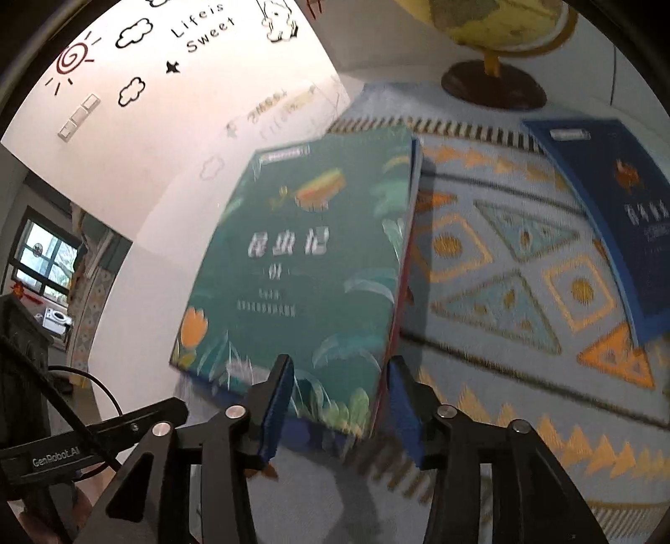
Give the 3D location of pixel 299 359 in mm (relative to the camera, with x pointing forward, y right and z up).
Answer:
(132, -20, -33)

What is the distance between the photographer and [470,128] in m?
0.18

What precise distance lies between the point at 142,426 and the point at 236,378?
7.1 centimetres

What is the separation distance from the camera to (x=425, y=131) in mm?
201

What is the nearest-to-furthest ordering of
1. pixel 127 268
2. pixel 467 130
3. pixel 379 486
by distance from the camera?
pixel 379 486
pixel 467 130
pixel 127 268

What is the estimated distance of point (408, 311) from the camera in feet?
0.49

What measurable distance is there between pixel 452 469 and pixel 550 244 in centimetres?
15.3

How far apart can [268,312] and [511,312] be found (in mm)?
145

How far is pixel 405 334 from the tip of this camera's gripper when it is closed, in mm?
44

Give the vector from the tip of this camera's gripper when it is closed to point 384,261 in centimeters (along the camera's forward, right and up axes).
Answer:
(0.1, 2.3, 5.4)

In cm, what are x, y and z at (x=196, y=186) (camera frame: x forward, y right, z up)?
(36.1, -24.0, 18.7)

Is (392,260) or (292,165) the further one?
(292,165)

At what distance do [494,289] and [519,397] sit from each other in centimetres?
6.5

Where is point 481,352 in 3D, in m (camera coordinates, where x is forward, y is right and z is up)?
(0.124, 0.079, -0.031)

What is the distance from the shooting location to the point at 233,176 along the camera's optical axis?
12.10 inches

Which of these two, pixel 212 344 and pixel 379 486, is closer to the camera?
pixel 379 486

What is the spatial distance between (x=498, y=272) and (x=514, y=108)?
8.18 inches

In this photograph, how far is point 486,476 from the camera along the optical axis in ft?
0.31

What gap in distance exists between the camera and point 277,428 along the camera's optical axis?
8.1 cm

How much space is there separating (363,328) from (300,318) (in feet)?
0.12

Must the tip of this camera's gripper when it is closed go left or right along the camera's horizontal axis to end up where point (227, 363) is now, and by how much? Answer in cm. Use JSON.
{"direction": "left", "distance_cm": 7.2}

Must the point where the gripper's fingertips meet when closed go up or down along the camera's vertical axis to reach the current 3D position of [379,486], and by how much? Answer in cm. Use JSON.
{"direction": "down", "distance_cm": 7.1}

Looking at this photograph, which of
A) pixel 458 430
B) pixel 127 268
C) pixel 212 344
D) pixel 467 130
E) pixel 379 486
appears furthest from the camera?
pixel 127 268

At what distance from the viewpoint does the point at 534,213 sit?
135mm

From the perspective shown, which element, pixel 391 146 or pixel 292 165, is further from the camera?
pixel 292 165

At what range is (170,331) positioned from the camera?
240 millimetres

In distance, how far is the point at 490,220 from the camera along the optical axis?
148mm
